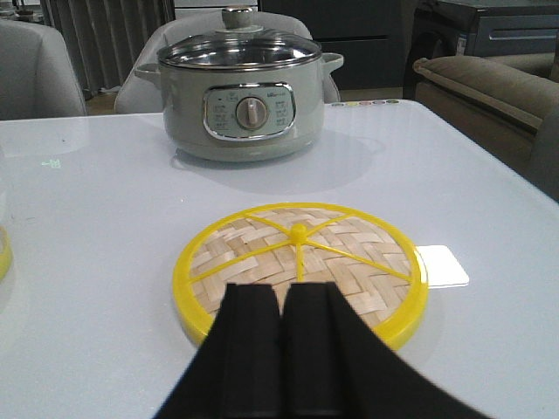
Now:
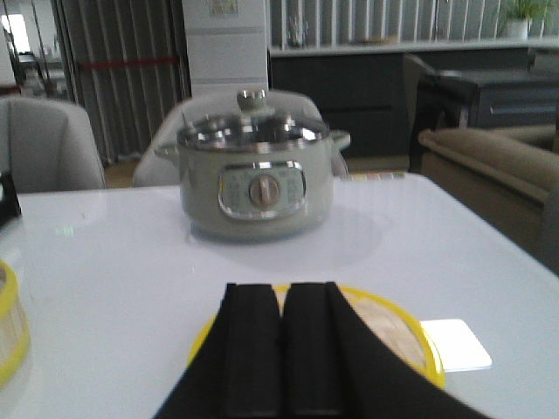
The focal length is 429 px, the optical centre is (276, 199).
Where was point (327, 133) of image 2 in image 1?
[318, 55]
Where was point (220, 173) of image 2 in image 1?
[205, 94]
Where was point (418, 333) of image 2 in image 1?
[404, 244]
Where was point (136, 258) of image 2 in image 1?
[121, 182]
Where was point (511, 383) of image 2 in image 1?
[495, 294]
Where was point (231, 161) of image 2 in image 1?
[217, 82]
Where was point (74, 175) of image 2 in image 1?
[52, 101]
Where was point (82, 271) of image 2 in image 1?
[65, 194]
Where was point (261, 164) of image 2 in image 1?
[248, 85]
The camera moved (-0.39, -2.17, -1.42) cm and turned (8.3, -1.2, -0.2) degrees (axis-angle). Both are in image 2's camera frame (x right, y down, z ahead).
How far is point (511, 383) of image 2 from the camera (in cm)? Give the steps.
In image 1: (495, 294)
Lens distortion: small
With the camera's turn undone = (495, 294) rotated by (-8.3, 1.2, 0.2) degrees = (516, 364)
Shift in y = 364 - 383 = -19 px
Pixels from centre = 364 - 199 = 165 px
Depth = (focal length · move down - pixels from centre · move ahead) / shift = (429 · (-2.17) - 165 · (-1.42)) / (-19) = (-930.93 - (-234.3)) / (-19) = -696.63 / (-19) = 36.7 cm
